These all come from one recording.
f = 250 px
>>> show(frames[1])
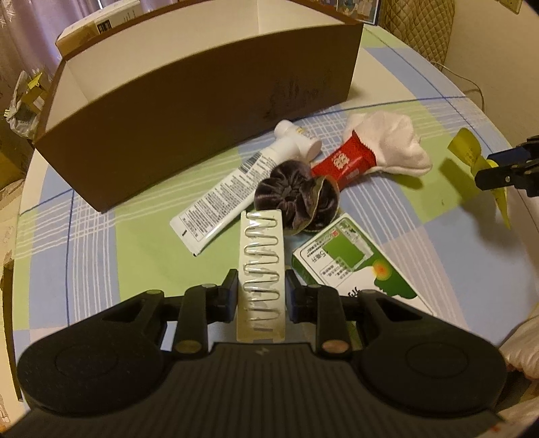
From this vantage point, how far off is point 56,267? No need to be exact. roughly 8 inches
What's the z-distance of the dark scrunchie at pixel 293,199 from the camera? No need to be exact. roughly 8 inches
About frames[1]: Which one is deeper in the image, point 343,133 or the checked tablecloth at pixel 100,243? point 343,133
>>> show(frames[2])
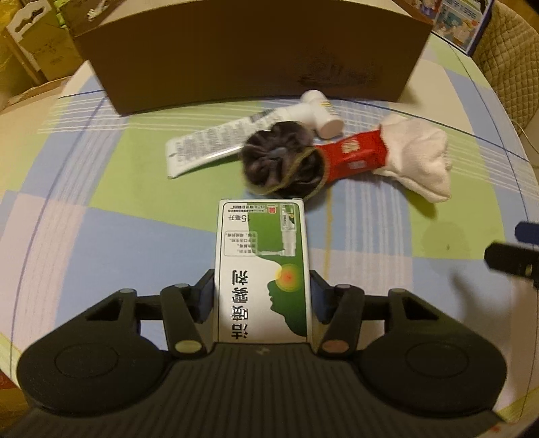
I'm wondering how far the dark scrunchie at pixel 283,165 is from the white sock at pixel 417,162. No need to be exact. roughly 4 inches
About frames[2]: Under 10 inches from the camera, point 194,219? yes
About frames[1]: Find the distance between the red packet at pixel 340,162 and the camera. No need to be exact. roughly 9 inches
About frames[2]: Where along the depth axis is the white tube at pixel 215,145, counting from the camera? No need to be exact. roughly 8 inches
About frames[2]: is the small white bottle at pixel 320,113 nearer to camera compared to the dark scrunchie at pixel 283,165 no
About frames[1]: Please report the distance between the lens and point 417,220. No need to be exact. roughly 9 inches
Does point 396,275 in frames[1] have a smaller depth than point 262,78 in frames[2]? yes
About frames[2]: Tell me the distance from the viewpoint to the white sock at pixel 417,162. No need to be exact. roughly 7 inches
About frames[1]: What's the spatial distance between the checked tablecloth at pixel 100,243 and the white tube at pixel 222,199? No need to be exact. roughly 5 inches
